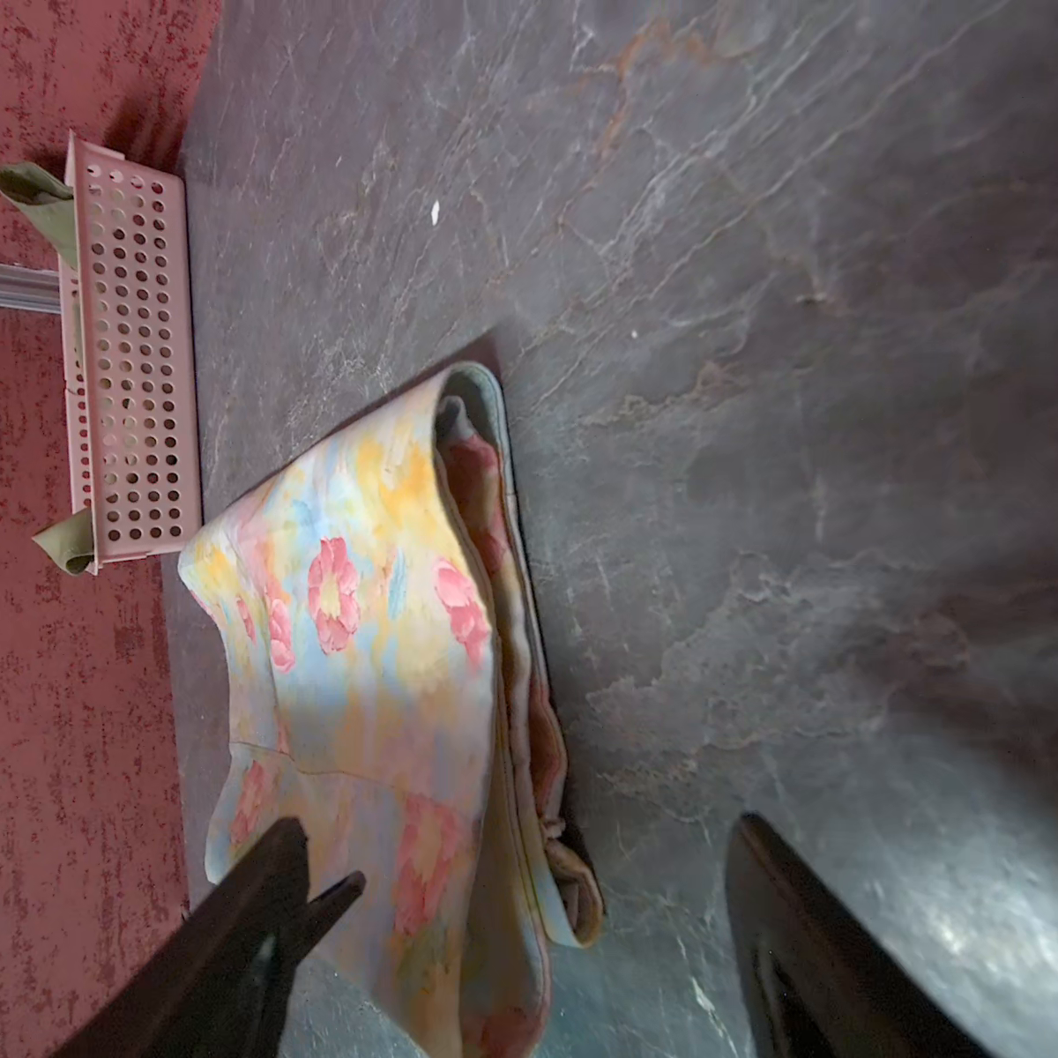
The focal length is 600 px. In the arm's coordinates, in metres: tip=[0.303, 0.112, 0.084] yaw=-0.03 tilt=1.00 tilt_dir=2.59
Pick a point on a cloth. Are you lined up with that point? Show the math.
Cloth: pixel (356, 575)
Where the gripper would land if it went straight down: (747, 740)
Gap right in the image ≈ -0.169 m
Gap up in the image ≈ 0.021 m
Image right, in the arm's axes = (cos(yaw), sin(yaw)) = (cos(-0.03), sin(-0.03)) = (1.000, -0.030)
Image up, in the arm's axes = (-sin(yaw), cos(yaw)) = (0.030, 1.000)
Move = gap right · image right + gap up · image up = -0.169 · (1.000, -0.030) + 0.021 · (0.030, 1.000) = (-0.168, 0.026) m
Target = tip + move = (0.303, 0.112) + (-0.168, 0.026) = (0.135, 0.138) m
Length of the move = √((-0.168)² + 0.026²) = 0.170 m
Lined up (within 0.02 m)? 0.170 ≥ 0.02, so no
